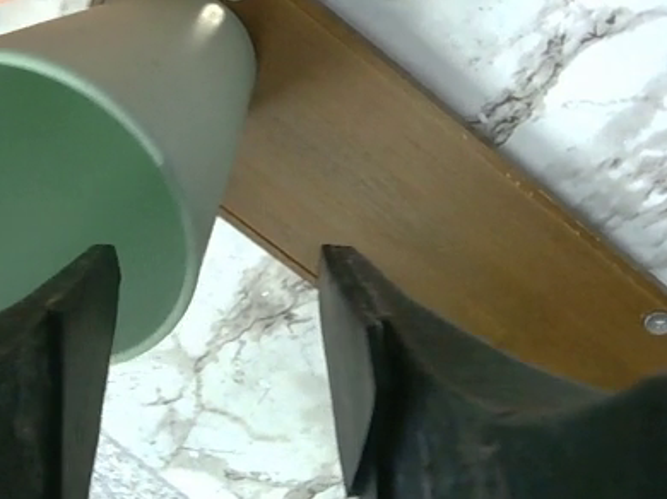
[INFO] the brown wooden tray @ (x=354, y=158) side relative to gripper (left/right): Right
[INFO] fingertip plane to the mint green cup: 2.7 in
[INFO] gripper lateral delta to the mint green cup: Left 2.4 in
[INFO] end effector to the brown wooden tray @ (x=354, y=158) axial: 3.9 in
